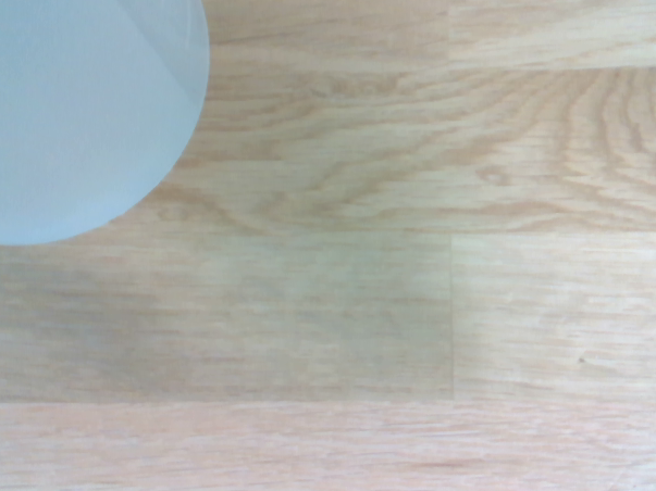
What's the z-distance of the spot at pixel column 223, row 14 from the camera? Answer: Approximately 219 mm.
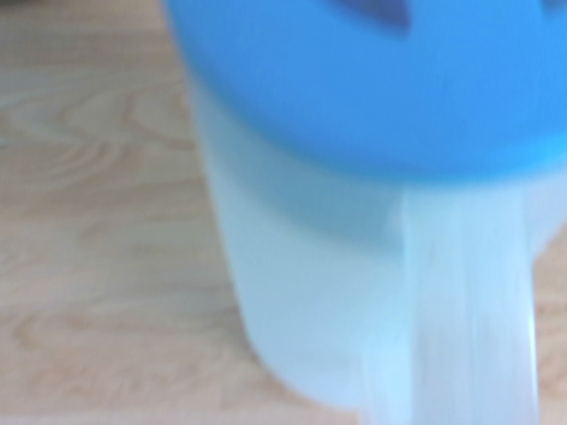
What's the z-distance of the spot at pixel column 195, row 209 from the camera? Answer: Approximately 405 mm.
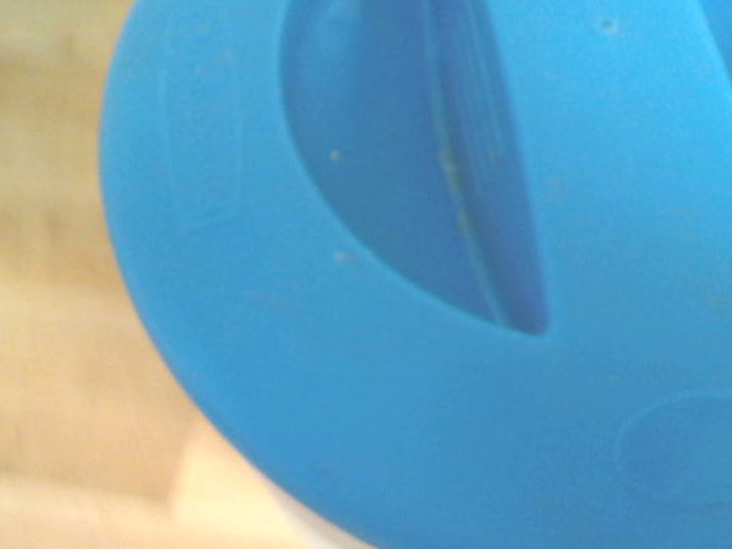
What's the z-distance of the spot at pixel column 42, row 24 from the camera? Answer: Approximately 477 mm.
